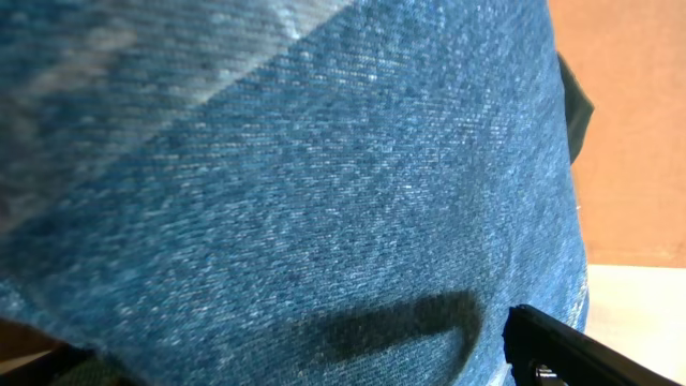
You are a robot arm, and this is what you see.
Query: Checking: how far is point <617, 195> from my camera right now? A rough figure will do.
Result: About 0.49 m.
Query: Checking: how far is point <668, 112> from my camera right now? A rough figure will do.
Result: About 0.38 m.
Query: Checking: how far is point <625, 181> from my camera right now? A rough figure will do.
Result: About 0.47 m.
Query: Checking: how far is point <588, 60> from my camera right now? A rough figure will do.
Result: About 0.37 m.
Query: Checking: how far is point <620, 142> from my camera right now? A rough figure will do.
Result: About 0.43 m.
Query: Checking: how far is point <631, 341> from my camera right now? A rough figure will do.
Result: About 0.37 m.
